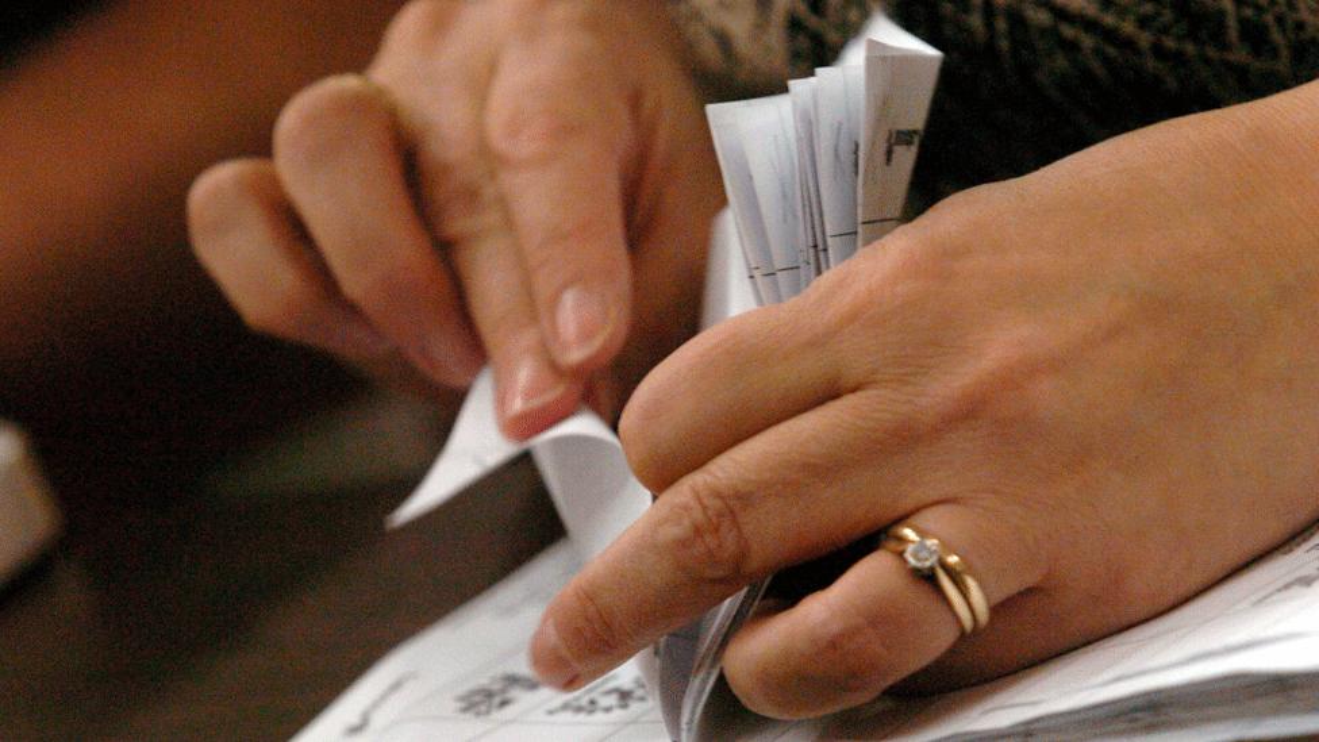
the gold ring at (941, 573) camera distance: 25.3 cm.
